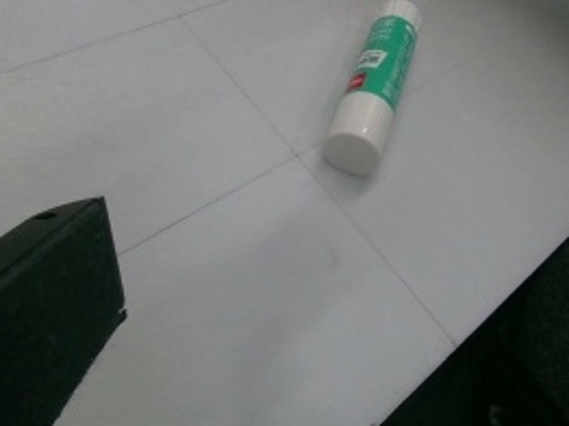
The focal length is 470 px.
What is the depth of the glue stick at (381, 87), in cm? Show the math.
True size ≈ 2.2 cm
Endpoints: (352, 76), (398, 94)
Size in the image = √((398 − 352)² + (94 − 76)²) = 49 px
Distance from the camera = focal length × true size ÷ size in the image = 470 × 2.2 ÷ 49 = 21.1 cm
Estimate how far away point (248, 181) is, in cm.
19.9
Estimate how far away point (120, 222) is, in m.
0.18
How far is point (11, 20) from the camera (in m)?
0.20
